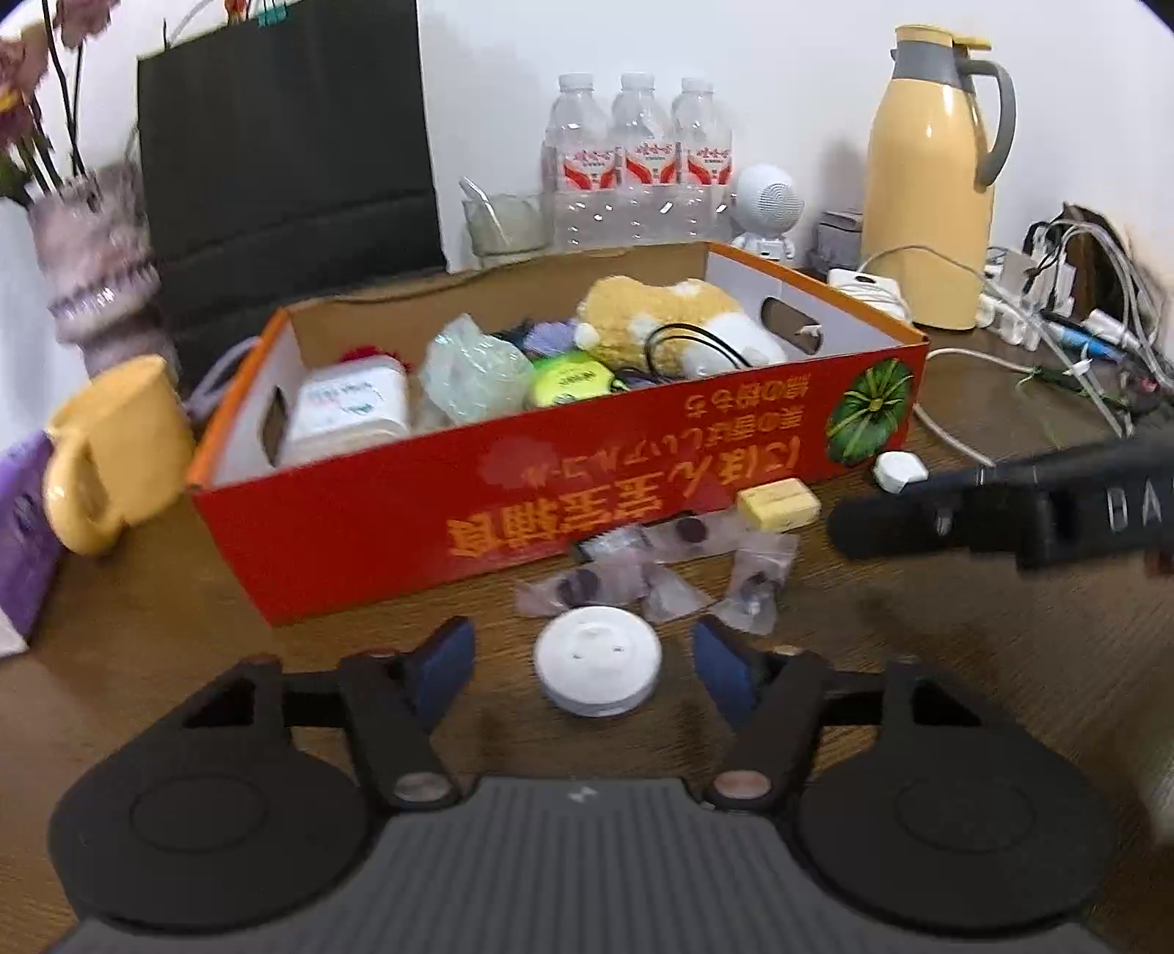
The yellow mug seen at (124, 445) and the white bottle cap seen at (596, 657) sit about 11 in from each other.
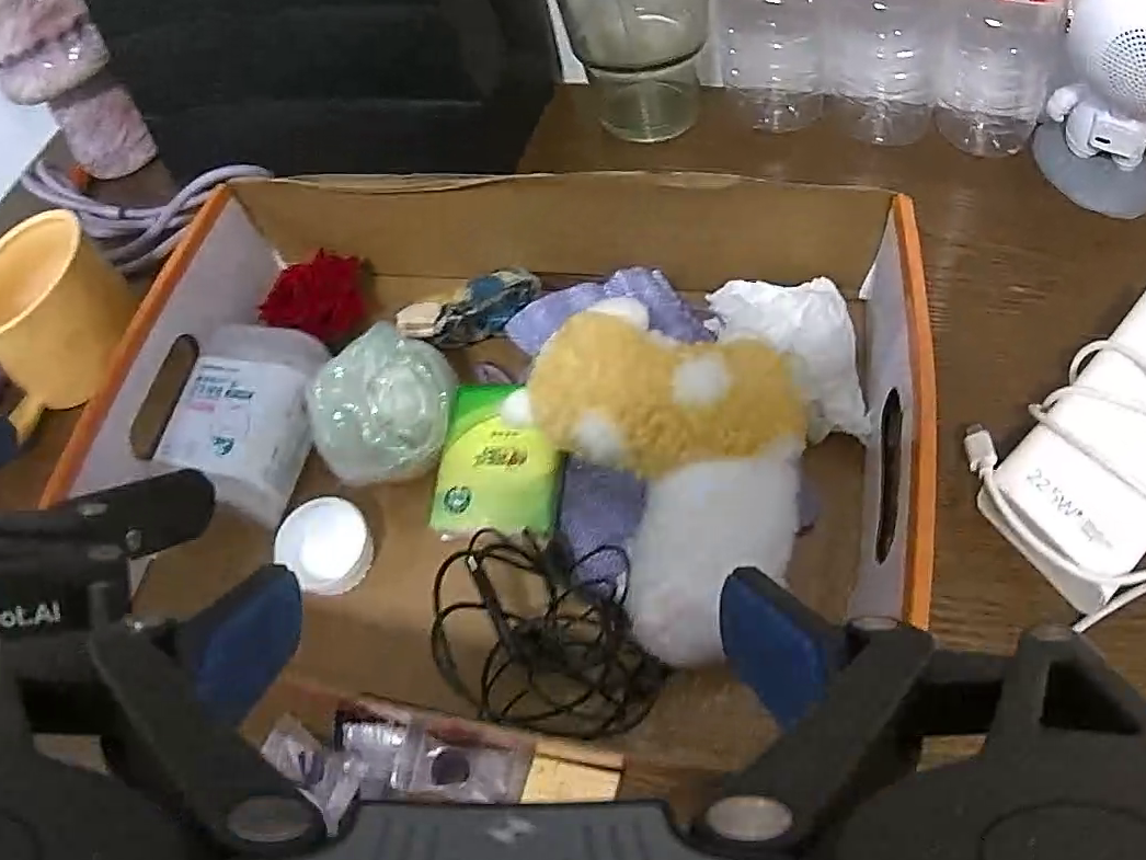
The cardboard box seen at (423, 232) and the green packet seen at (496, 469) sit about 5 in from each other.
